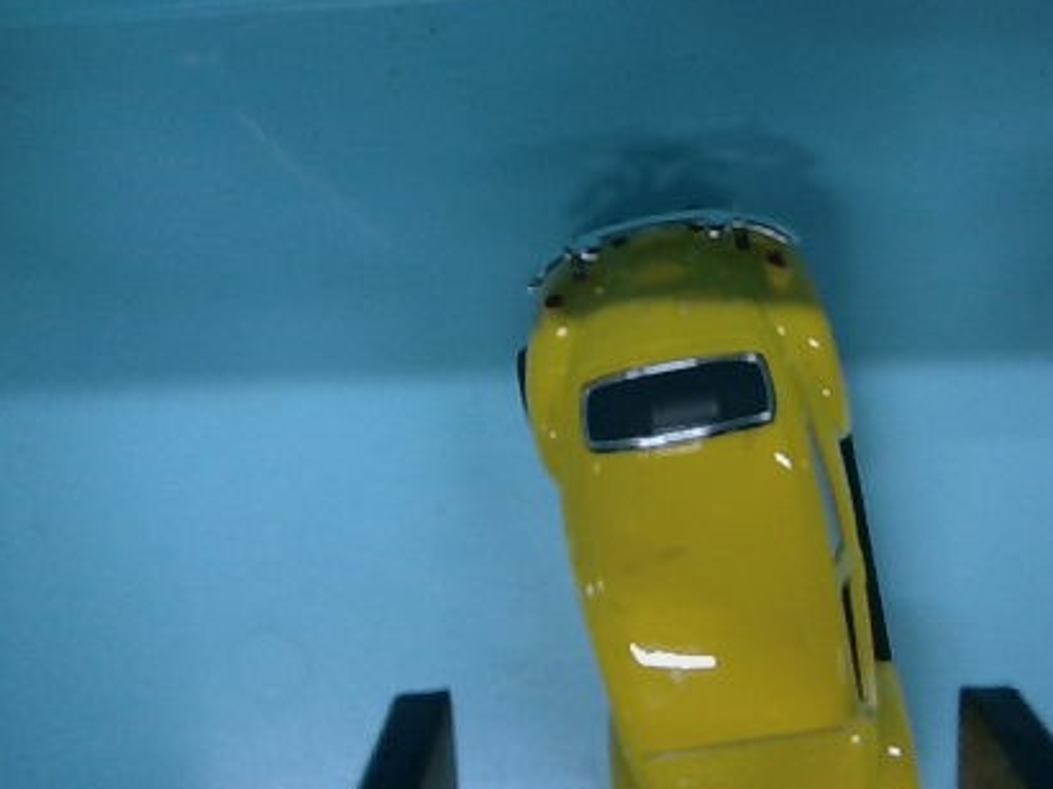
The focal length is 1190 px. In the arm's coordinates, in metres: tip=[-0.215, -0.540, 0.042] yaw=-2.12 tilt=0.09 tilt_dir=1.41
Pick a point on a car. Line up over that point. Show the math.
Car: pixel (718, 598)
Spot straight below the gripper: (703, 727)
Offset right in the picture ~ 0.002 m
Offset up in the picture ~ 0.019 m
Picture right, in the arm's axes = (cos(yaw), sin(yaw)) = (cos(-2.12), sin(-2.12)) = (-0.522, -0.853)
Picture up, in the arm's axes = (-sin(yaw), cos(yaw)) = (0.853, -0.522)
Move = offset right * picture right + offset up * picture up = 0.002 * (-0.522, -0.853) + 0.019 * (0.853, -0.522) = (0.015, -0.012) m
Goal = tip + move = (-0.215, -0.540) + (0.015, -0.012) = (-0.200, -0.552) m
Distance to move = sqrt(0.015**2 + (-0.012)**2) = 0.019 m
Lined up already (within 0.02 m)? 0.019 < 0.02, so yes
